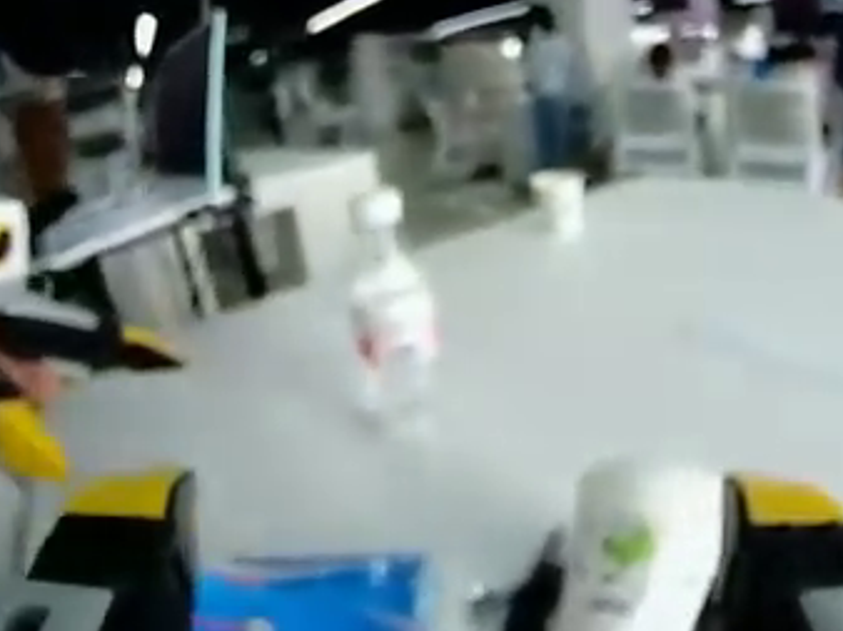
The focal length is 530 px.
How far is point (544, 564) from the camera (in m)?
0.229
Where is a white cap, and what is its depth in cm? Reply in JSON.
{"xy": [377, 210], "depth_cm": 32.9}
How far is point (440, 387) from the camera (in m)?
0.433
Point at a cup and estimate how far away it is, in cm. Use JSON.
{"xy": [642, 549], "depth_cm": 17.3}
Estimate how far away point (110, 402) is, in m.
0.444
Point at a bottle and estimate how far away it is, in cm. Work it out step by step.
Pixel: (392, 305)
Opposite edges: (352, 314), (434, 307)
Size in pixels = sqrt((434 - 352)^2 + (314 - 307)^2) = 82 px
Actual size: about 5.4 cm
Distance from the camera = focal length * actual size / size in pixels = 530 * 5.4 / 82 = 34.9 cm
